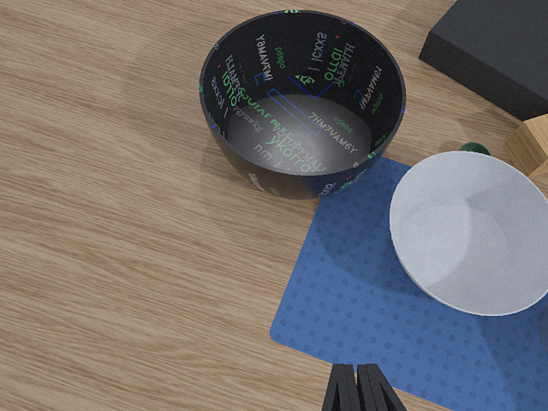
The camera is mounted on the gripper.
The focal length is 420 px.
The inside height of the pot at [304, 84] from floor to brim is 72 millimeters.
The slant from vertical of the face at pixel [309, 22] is 3°.
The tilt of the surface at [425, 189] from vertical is 25°.
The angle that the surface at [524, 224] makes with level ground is 66°.
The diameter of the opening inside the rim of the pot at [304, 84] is 172 millimeters.
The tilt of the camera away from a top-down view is 24°.
